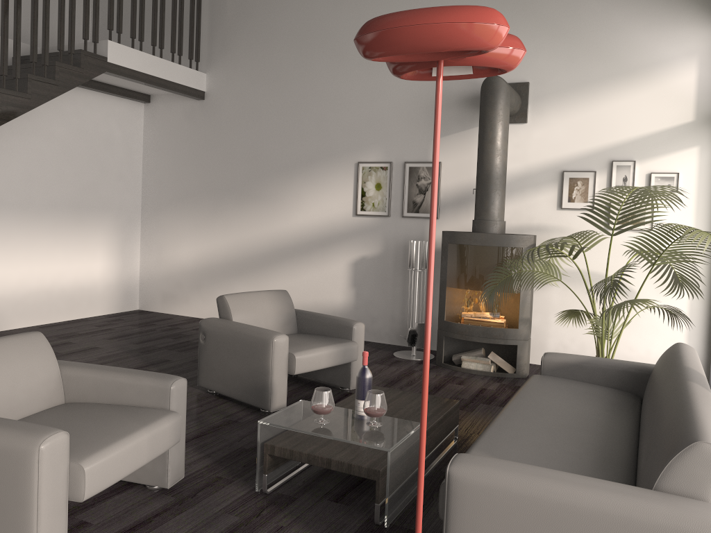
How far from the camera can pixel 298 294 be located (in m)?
6.99

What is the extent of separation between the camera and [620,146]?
18.1 feet

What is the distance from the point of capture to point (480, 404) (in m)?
4.49

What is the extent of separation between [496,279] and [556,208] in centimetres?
125

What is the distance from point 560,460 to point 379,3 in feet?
17.5

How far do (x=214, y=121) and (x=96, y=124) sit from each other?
4.48 ft

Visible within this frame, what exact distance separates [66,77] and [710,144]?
578 centimetres

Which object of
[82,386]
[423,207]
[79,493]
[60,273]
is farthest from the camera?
[60,273]

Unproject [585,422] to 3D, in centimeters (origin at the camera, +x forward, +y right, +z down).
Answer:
(291, 109, 85)

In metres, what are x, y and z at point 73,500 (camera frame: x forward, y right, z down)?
(2.23, -1.02, 0.93)

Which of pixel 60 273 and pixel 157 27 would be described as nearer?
pixel 60 273

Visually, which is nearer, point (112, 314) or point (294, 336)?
point (294, 336)

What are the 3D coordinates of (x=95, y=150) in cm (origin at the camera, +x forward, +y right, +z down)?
(731, -309, -110)

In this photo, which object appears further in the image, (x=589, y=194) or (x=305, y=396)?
(x=589, y=194)

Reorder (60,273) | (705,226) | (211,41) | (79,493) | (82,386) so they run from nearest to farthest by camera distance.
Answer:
(79,493), (82,386), (705,226), (60,273), (211,41)

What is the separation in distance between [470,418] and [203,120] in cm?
505

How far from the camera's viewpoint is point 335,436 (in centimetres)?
274

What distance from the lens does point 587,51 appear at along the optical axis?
5.61 m

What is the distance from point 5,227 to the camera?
6353 millimetres

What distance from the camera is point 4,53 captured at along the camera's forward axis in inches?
205

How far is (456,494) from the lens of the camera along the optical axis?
201cm

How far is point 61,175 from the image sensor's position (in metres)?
6.91

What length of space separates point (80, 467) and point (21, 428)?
249 millimetres
